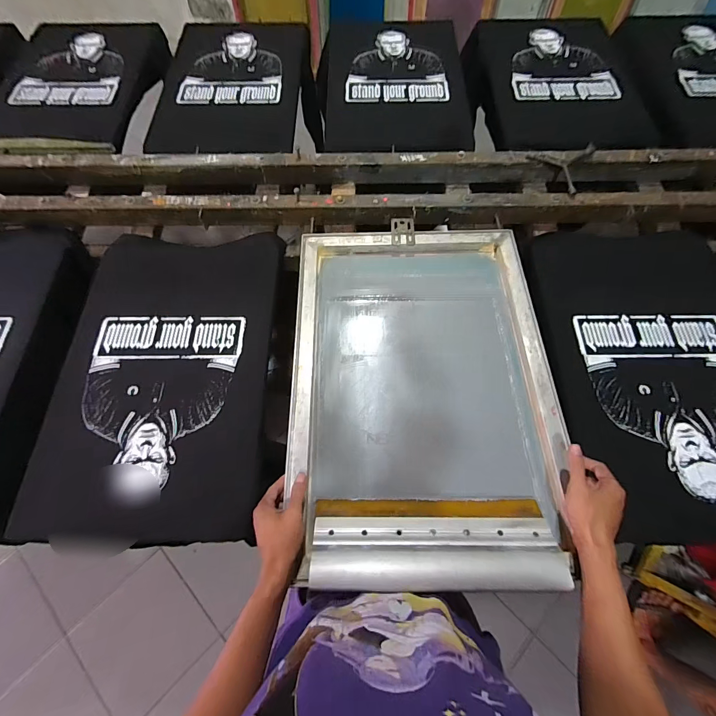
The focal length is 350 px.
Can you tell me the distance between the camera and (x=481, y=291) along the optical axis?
0.744 meters

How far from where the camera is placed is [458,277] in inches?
30.23

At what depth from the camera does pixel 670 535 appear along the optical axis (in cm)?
124.6

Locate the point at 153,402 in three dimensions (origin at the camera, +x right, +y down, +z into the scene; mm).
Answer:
(-387, 85, 660)

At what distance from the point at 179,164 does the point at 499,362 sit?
884 mm

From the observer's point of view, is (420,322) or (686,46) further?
(686,46)

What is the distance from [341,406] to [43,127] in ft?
3.972

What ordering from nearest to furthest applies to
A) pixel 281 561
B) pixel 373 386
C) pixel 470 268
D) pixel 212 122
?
1. pixel 281 561
2. pixel 373 386
3. pixel 470 268
4. pixel 212 122

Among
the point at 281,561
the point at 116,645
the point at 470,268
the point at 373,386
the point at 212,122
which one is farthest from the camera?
the point at 116,645

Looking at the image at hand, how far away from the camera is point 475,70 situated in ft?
3.856

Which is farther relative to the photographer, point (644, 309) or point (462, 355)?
point (644, 309)

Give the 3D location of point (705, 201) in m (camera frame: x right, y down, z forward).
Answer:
(0.774, -0.349, 0.777)

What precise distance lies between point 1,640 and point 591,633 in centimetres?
190.8

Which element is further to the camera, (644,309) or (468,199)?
(644,309)

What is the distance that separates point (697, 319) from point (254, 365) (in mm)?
906

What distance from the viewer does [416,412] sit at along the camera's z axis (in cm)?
64.5

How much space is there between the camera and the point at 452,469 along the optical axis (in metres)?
0.608

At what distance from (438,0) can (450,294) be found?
2.242 meters

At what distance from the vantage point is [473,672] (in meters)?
0.313

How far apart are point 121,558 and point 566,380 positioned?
1904mm

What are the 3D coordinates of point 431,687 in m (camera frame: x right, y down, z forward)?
(0.056, 0.250, 0.265)

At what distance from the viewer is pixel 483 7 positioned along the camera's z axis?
78.08 inches

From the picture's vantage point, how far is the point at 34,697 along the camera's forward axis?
1.184 m
